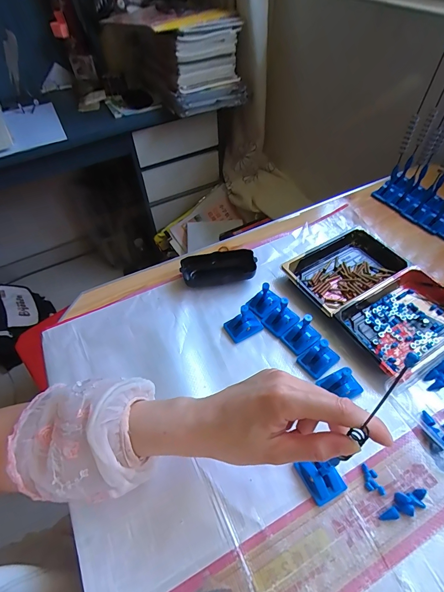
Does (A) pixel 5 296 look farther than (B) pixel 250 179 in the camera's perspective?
Yes

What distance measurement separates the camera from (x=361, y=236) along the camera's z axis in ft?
1.738

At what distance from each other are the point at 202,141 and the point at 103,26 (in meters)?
0.432

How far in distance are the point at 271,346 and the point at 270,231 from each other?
0.229m

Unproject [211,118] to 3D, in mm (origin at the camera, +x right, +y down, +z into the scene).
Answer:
(-34, -585, 1070)

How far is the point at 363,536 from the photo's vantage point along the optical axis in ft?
0.958

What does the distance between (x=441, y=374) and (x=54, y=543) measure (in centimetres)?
56.9

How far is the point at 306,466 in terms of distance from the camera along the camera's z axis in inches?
12.49

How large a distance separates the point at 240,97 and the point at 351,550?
45.05 inches

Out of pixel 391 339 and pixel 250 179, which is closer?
pixel 391 339

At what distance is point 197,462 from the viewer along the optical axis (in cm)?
32.9

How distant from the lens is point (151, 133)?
103.0cm

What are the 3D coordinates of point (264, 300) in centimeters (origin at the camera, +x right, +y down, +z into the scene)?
(5.8, 0.7, 44.8)

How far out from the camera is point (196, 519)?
0.301 m

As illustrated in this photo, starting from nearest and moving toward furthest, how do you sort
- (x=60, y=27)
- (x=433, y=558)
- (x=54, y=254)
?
(x=433, y=558) → (x=60, y=27) → (x=54, y=254)

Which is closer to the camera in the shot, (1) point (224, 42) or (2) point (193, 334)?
(2) point (193, 334)

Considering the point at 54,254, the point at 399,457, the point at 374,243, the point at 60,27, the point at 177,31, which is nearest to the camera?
the point at 399,457

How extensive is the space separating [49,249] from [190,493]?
5.133 ft

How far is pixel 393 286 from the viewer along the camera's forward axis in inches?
18.12

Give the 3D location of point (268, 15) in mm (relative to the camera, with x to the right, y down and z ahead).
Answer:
(144, -871, 1006)

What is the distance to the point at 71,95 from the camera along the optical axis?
3.746 ft

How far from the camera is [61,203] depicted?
1376 mm

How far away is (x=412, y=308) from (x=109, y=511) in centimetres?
43.7
